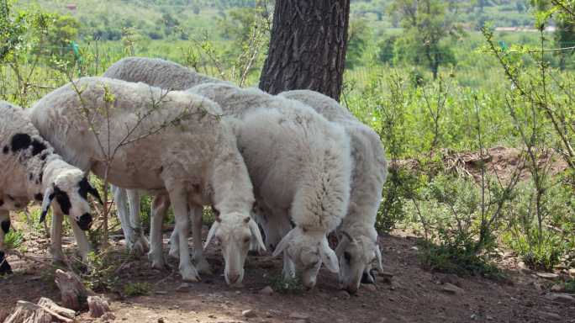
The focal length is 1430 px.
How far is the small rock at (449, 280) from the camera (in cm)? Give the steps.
Edges: (440, 279), (460, 283)
True size ~ 18.6 cm
Apparent size = sqrt((460 - 440)**2 + (283 - 279)**2) = 20 px
Distance = focal length * true size / apparent size = 1430 * 18.6 / 20 = 1329.9 cm
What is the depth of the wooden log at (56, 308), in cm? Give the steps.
Edges: (38, 299), (75, 316)
True size ~ 25.0 cm
Apparent size = sqrt((75 - 38)**2 + (316 - 299)**2) = 41 px
Distance = focal length * true size / apparent size = 1430 * 25.0 / 41 = 872.0 cm
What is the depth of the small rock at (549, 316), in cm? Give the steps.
Edges: (537, 314), (561, 317)
True size ~ 20.6 cm
Apparent size = sqrt((561 - 537)**2 + (317 - 314)**2) = 24 px
Distance = focal length * true size / apparent size = 1430 * 20.6 / 24 = 1227.4 cm
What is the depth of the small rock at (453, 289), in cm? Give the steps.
Edges: (442, 285), (463, 292)
True size ~ 19.9 cm
Apparent size = sqrt((463 - 442)**2 + (292 - 285)**2) = 22 px
Distance = focal length * true size / apparent size = 1430 * 19.9 / 22 = 1293.5 cm
